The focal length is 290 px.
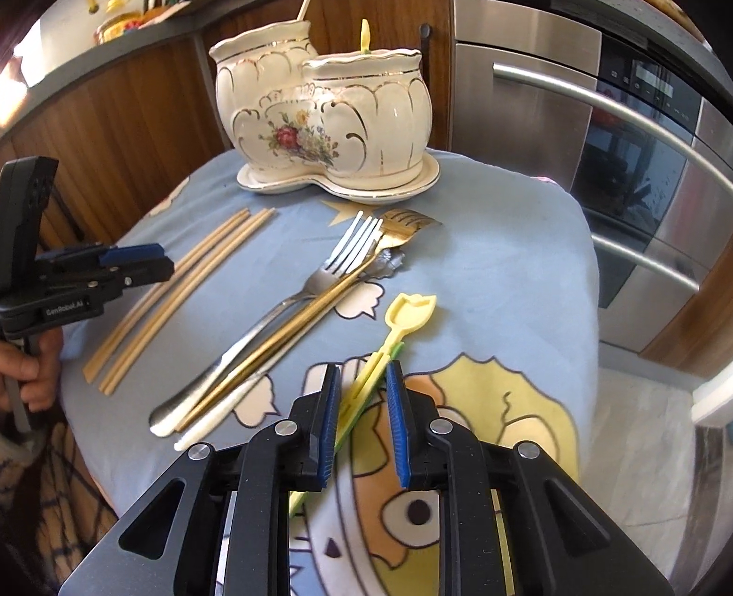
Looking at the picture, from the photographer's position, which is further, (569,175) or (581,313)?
(569,175)

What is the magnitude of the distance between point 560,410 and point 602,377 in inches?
29.13

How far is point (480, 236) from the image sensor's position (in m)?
0.185

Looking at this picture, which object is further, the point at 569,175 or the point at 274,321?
the point at 569,175

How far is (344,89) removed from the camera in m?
0.139

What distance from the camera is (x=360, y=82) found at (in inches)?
5.31

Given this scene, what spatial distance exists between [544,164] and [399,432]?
434 millimetres

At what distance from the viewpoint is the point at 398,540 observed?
0.083 m

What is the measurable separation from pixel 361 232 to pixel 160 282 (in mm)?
158

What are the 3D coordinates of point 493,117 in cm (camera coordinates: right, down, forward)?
(17.9, -25.5, 32.2)

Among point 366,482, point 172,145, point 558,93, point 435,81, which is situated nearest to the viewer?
point 366,482

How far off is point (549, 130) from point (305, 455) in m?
0.449

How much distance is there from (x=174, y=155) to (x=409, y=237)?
52.4cm

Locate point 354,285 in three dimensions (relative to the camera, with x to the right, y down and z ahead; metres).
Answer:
(-0.007, -0.007, 0.167)

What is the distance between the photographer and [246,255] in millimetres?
195

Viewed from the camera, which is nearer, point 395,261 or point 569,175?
point 395,261

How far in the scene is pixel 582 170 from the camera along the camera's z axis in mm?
310

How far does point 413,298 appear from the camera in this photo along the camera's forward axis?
0.151 meters

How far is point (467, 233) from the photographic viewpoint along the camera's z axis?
0.188 metres

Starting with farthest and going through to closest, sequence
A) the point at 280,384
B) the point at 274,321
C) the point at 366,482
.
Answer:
1. the point at 274,321
2. the point at 280,384
3. the point at 366,482

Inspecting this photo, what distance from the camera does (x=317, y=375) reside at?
0.438 ft

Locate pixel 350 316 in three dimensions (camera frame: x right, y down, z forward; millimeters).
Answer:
(-9, 10, 154)

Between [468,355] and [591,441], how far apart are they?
3.26 inches
